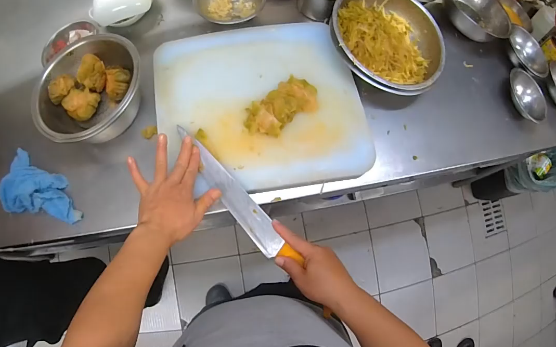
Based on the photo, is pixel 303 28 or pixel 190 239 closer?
pixel 303 28

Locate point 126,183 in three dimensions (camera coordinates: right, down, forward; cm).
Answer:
(-29.5, 1.7, 57.7)

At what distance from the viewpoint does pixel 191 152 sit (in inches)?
20.56

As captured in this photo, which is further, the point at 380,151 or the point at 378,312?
the point at 380,151

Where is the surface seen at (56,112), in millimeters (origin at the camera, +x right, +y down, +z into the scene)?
(-433, -134, 521)

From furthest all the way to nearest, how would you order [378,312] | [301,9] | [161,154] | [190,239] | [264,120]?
[190,239]
[301,9]
[264,120]
[161,154]
[378,312]

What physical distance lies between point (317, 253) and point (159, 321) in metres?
1.162

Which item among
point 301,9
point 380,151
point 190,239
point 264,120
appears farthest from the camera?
point 190,239

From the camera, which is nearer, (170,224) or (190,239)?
(170,224)

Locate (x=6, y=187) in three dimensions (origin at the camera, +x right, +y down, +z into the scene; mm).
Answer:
(-557, 19, 490)

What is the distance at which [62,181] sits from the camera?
1.788ft

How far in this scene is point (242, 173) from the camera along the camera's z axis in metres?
0.554

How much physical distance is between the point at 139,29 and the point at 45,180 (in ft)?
1.349

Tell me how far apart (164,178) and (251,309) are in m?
0.249

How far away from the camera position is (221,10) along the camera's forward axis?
2.199 ft

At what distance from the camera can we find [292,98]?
0.569 metres

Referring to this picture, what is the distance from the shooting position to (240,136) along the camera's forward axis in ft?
1.855

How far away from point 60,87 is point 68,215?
0.845ft

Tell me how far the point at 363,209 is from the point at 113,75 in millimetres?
1247

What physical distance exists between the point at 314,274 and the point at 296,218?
39.35 inches

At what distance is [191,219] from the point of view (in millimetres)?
480

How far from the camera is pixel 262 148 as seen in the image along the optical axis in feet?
1.841

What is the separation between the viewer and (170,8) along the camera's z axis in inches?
26.86
